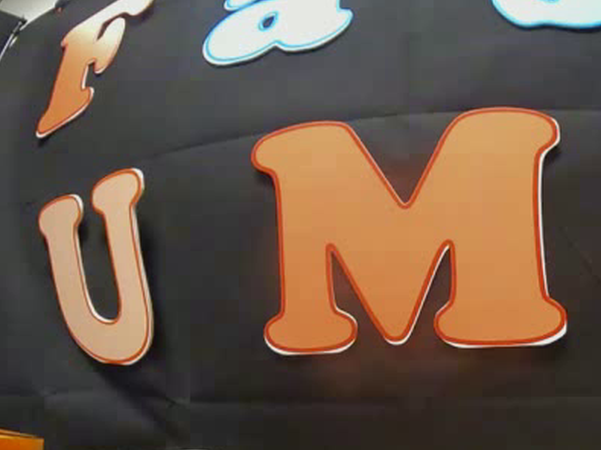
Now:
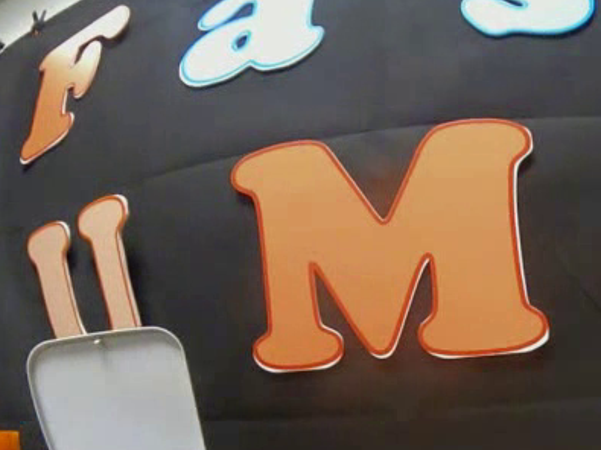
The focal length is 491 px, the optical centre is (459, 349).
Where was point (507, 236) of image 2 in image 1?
[529, 227]
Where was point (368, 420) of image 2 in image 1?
[378, 408]
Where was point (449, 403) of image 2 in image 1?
[462, 394]
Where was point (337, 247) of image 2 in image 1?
[356, 230]
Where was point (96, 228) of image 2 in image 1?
[110, 202]
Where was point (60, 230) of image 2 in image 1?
[72, 203]
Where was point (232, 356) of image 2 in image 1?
[242, 337]
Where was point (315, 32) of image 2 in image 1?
[343, 16]
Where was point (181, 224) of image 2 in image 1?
[198, 201]
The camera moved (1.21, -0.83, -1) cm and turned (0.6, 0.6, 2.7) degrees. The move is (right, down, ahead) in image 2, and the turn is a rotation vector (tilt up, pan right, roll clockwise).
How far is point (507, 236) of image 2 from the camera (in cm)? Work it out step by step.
Same point in image 1: (529, 227)
Lens distortion: too large to triangulate
Depth: about 58.4 cm
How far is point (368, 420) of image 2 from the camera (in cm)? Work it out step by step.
Same point in image 1: (378, 408)
Lens distortion: too large to triangulate
Depth: about 64.6 cm
